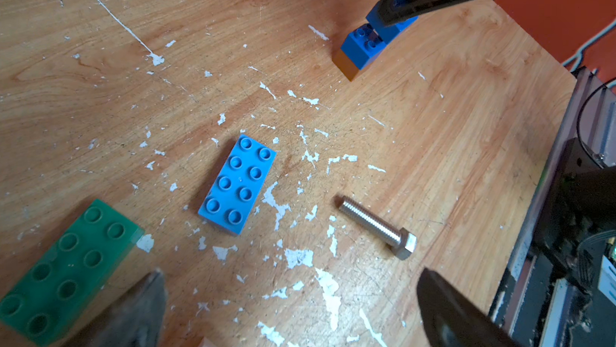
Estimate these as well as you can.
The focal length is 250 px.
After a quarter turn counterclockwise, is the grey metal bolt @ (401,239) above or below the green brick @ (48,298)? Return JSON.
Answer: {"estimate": "above"}
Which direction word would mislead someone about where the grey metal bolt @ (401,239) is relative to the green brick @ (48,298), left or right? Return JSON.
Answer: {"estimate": "left"}
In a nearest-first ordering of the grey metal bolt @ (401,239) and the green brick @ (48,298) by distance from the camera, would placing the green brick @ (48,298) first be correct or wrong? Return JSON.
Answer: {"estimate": "correct"}
